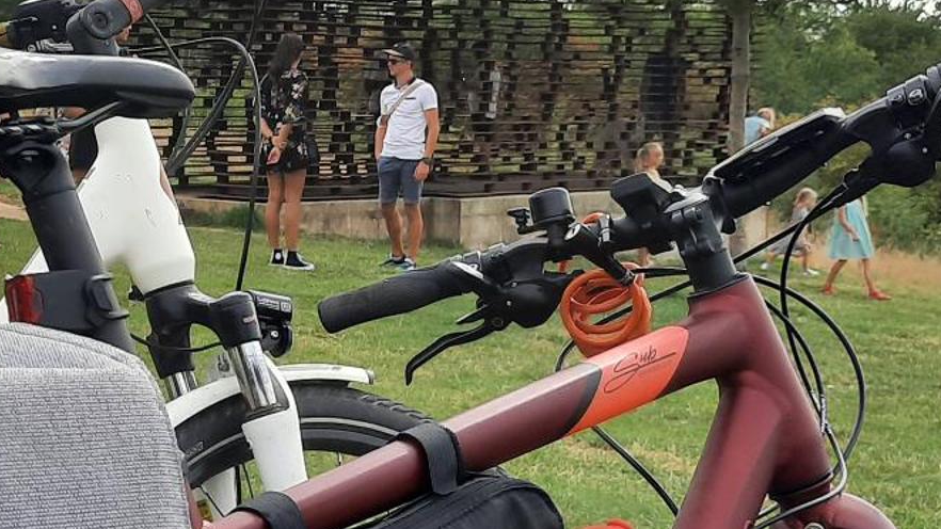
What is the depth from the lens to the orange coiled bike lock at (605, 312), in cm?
192.3
